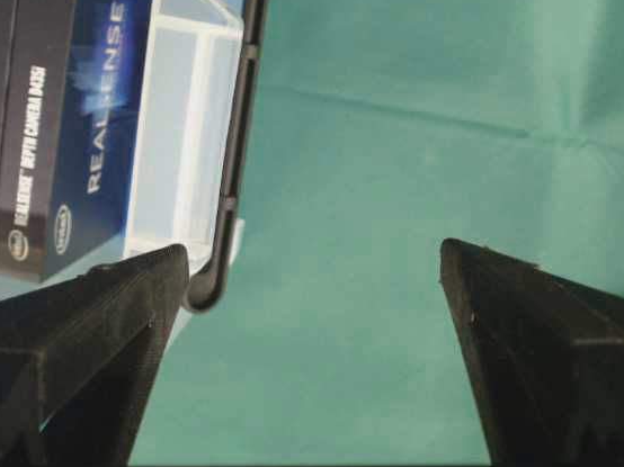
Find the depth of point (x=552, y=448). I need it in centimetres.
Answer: 11.0 centimetres
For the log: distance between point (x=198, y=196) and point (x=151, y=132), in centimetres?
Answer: 2.5 centimetres
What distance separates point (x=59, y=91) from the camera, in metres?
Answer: 0.270 metres
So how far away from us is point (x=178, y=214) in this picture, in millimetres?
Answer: 233 millimetres
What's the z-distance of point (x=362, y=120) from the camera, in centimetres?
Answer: 38.3 centimetres
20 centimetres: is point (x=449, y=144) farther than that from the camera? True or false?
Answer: true
